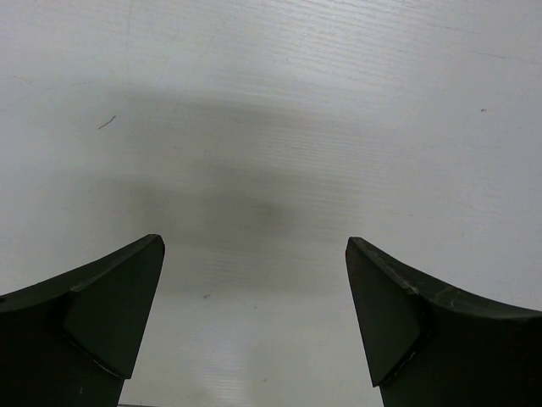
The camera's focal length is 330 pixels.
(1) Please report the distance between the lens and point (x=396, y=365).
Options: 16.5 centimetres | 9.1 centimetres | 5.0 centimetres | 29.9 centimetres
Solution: 9.1 centimetres
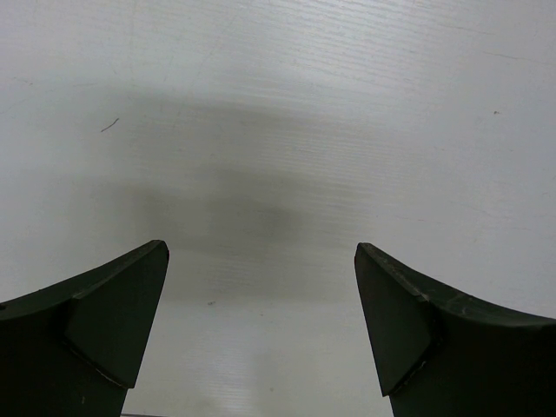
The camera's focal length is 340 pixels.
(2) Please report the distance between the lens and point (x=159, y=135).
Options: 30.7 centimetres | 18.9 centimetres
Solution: 18.9 centimetres
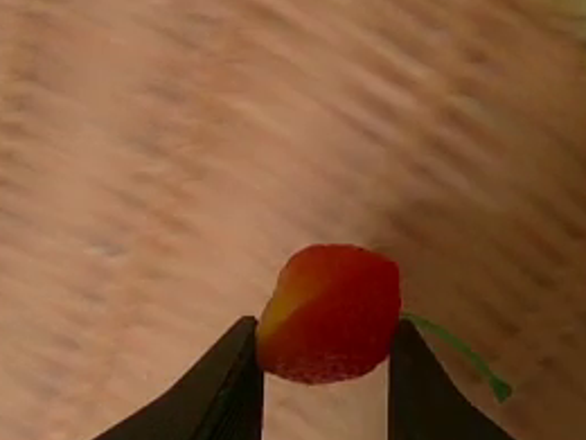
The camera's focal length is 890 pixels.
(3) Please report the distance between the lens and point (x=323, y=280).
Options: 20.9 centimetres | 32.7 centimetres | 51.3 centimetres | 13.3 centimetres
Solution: 13.3 centimetres
